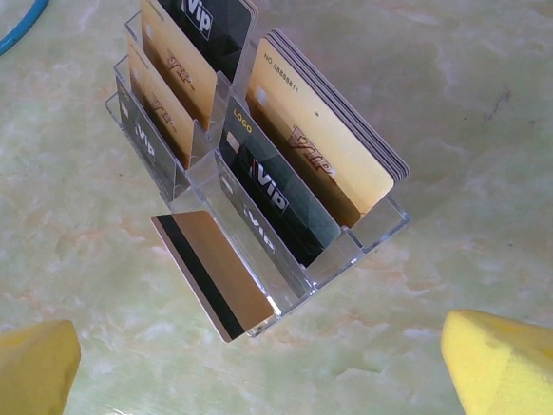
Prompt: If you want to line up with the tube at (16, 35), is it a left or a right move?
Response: Left.

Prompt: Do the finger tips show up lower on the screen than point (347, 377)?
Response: No.

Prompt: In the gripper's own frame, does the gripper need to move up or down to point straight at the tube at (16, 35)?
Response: Up.

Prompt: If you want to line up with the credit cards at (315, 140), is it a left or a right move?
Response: Right.

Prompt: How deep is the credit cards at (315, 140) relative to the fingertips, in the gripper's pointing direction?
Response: Approx. 8 centimetres.

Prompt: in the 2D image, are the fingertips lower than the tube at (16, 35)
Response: Yes.

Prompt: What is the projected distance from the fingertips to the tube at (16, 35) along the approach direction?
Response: Approx. 31 centimetres.

